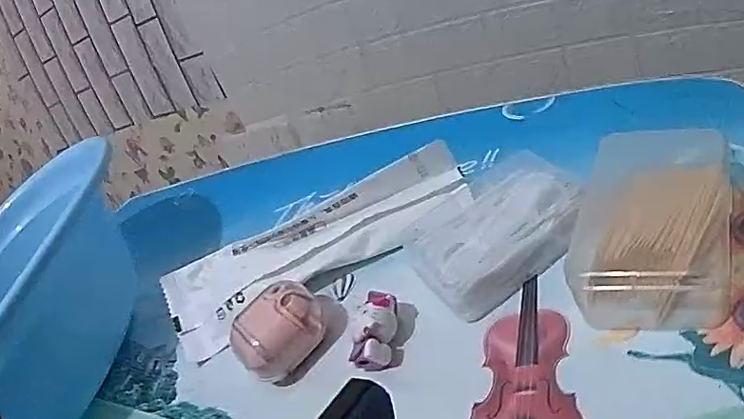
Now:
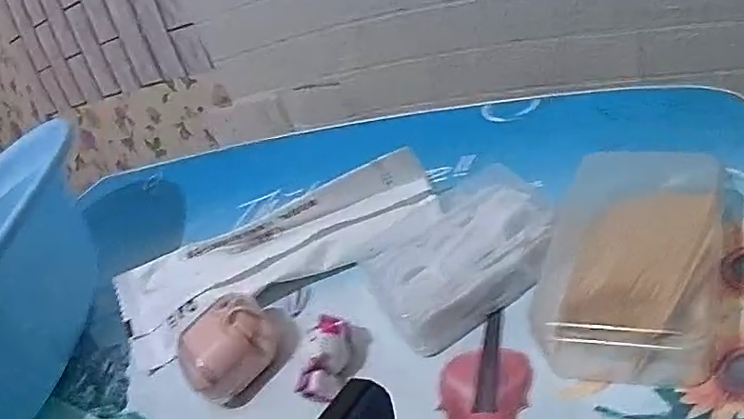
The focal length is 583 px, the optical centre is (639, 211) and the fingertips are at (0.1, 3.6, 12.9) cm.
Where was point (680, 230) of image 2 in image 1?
[693, 195]
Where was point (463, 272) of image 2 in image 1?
[502, 243]
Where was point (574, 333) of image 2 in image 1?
[607, 281]
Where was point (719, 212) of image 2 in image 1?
[726, 179]
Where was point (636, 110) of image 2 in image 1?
[644, 100]
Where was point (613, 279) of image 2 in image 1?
[636, 240]
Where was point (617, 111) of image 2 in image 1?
[627, 102]
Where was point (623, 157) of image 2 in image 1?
[637, 136]
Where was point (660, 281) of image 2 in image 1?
[678, 238]
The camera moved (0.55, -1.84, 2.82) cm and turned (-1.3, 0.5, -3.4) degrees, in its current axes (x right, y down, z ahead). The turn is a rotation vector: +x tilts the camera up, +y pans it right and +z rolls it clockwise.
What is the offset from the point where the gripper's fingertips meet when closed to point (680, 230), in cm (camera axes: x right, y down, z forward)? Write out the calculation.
Match in image 1: (693, 195)
Lens distortion: small
Corrected for the turn = (693, 195) rotated by (1.3, -0.5, 3.4) degrees = (689, 185)
Shift in y = 185 - 230 = -45 px
Pixels from centre = 185 - 211 = -26 px
Depth = (focal length * move down - pixels from centre * move ahead) / shift = (583 * (-1.84) - (-26) * 2.82) / (-45) = (-1072.72 - (-73.32)) / (-45) = -999.4 / (-45) = 22.2 cm
Right of the camera = (x - centre x) * depth / focal length = (680 - 639) * 22.2 / 583 = 1.6 cm
Down from the camera = (y - centre y) * depth / focal length = (230 - 211) * 22.2 / 583 = 0.7 cm
From the fingertips = (right, down, depth) - fingertips = (1.6, 0.7, 22.2) - (0.1, 3.6, 12.9) = (1.5, -2.9, 9.3) cm
Between the fingers? no
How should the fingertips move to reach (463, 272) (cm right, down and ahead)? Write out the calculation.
Match in image 1: (502, 243)
Lens distortion: small
Corrected for the turn = (502, 243) rotated by (1.3, -0.5, 3.4) degrees = (495, 221)
Shift in y = 221 - 272 = -51 px
Pixels from centre = 221 - 211 = 10 px
Depth = (focal length * move down - pixels from centre * move ahead) / shift = (583 * (-1.84) - 10 * 2.82) / (-51) = (-1072.72 - 28.2) / (-51) = -1100.92 / (-51) = 21.6 cm
Right of the camera ~ -6.8 cm
Down from the camera ~ 2.4 cm
From the fingertips = (right, down, depth) - fingertips = (-6.8, 2.4, 21.6) - (0.1, 3.6, 12.9) = (-6.9, -1.2, 8.7) cm
Between the fingers? no
